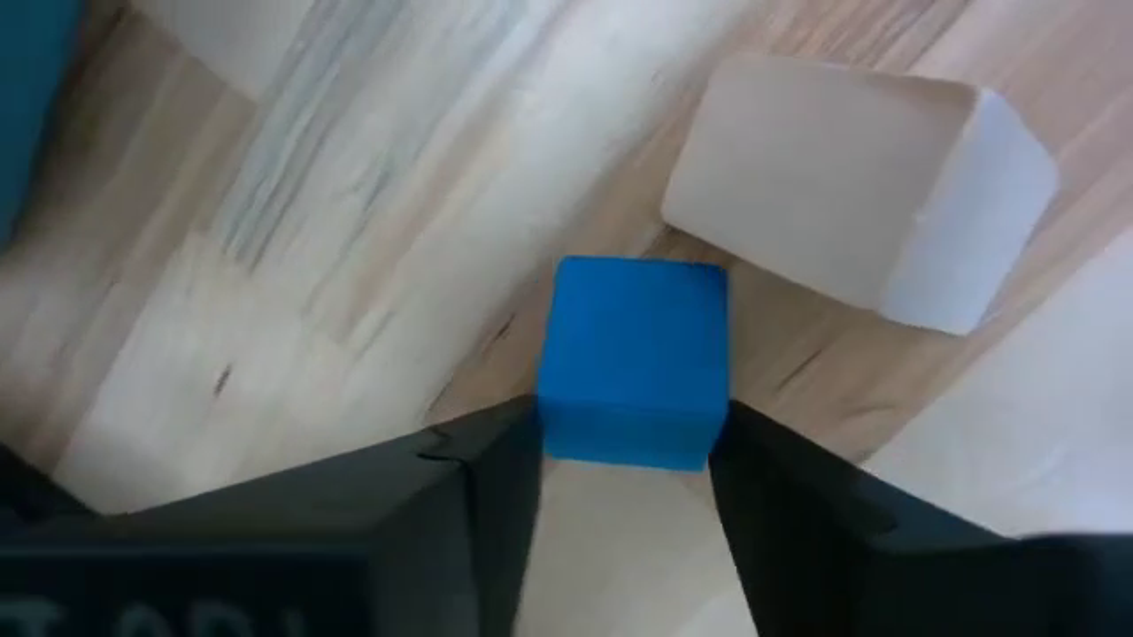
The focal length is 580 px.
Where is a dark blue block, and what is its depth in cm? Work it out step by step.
Pixel: (634, 354)
Endpoints: (627, 463), (643, 259)
Size in the image = sqrt((643 - 627)^2 + (463 - 259)^2) = 205 px
Real size: about 3.7 cm
Depth = focal length * real size / size in the image = 580 * 3.7 / 205 = 10.5 cm
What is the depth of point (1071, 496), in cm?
11.1
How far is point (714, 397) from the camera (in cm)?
9.4
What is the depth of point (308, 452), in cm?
13.4
